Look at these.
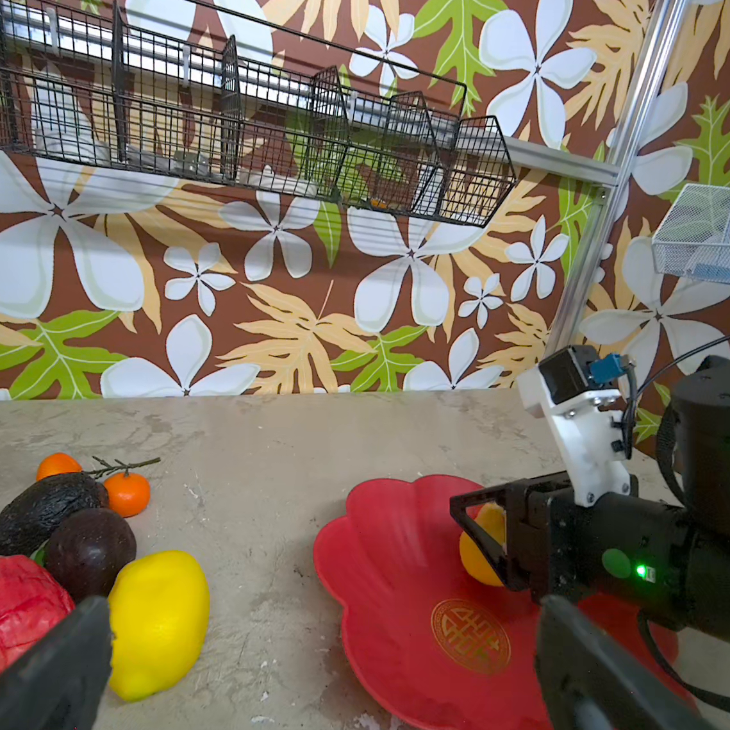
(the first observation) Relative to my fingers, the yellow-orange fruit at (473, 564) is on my right.
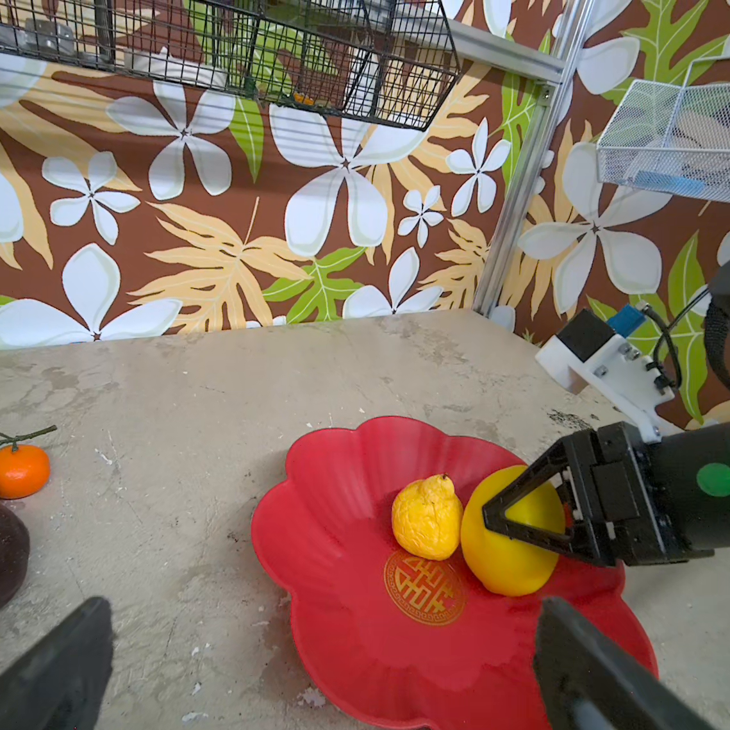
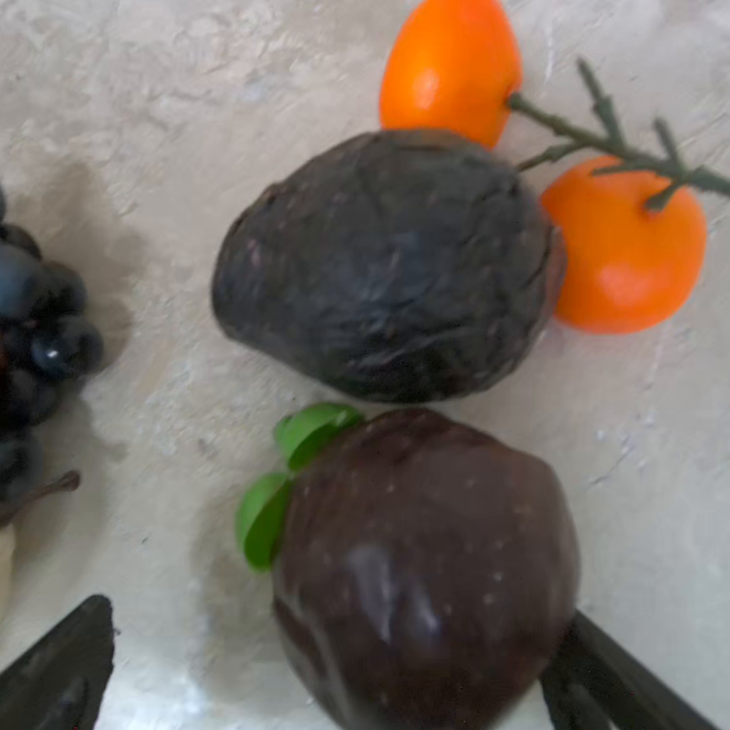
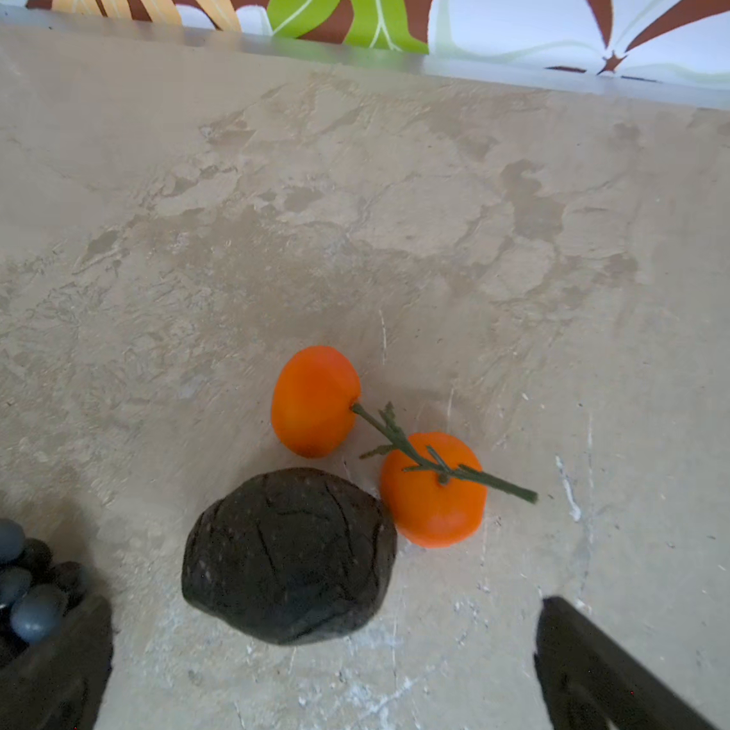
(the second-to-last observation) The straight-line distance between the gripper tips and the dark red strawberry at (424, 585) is 4.3cm.
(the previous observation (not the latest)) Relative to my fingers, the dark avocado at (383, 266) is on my right.
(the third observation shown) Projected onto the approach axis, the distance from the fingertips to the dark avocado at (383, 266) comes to 1.7cm.
